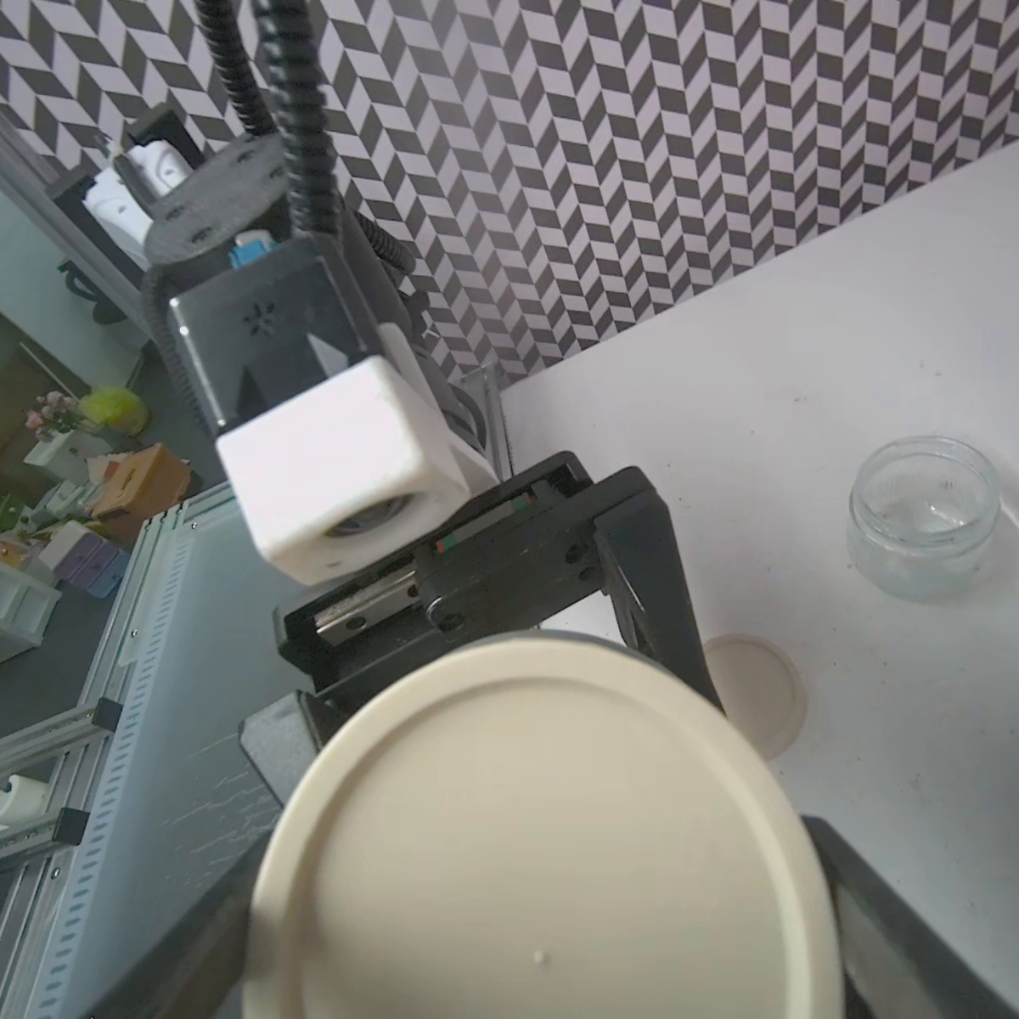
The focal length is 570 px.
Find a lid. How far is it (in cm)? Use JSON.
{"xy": [542, 847], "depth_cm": 7.7}
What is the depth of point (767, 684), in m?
0.39
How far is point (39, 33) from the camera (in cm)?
45.5
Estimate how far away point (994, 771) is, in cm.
32.0
